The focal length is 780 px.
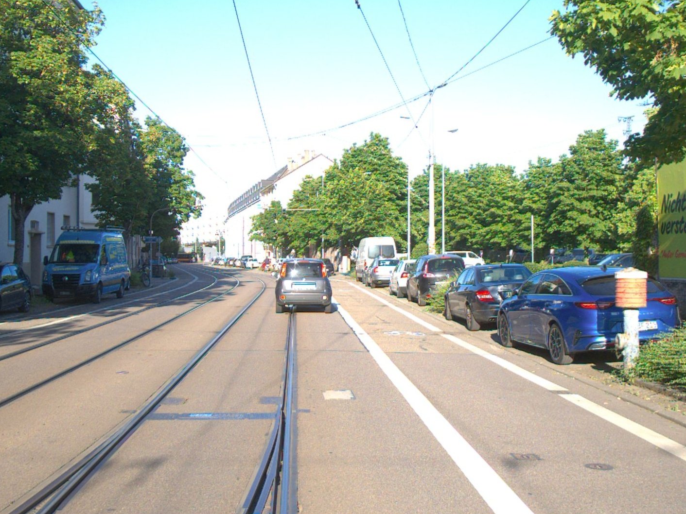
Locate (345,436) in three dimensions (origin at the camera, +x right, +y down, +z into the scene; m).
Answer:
(0.03, 1.56, 7.14)

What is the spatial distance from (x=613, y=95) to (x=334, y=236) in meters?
58.0

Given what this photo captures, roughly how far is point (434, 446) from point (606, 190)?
64765 millimetres

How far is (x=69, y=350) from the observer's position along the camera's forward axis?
1355cm

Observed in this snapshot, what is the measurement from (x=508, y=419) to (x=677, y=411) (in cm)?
195

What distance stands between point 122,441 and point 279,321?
12.8m

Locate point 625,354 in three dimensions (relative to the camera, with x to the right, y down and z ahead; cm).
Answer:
(373, 123, 1047)

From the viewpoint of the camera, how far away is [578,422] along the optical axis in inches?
312

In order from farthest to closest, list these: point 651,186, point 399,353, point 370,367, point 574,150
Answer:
1. point 574,150
2. point 651,186
3. point 399,353
4. point 370,367

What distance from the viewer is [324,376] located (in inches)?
419

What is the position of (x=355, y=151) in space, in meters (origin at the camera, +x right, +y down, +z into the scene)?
(1.02, -8.73, 68.29)

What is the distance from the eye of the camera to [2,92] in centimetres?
2631

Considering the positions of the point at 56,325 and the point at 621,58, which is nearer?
the point at 621,58

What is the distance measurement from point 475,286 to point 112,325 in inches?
344

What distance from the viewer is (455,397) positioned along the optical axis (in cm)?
922

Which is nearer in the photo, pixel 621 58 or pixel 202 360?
pixel 621 58

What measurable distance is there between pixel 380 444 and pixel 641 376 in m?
4.79

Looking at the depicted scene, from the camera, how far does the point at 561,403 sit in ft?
29.4

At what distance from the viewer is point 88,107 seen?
2894 centimetres

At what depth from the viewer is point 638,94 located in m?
9.16

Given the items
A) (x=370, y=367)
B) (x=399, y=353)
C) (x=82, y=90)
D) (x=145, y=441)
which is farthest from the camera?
(x=82, y=90)

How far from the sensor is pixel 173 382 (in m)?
9.99

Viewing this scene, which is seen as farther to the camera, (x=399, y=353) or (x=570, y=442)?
(x=399, y=353)
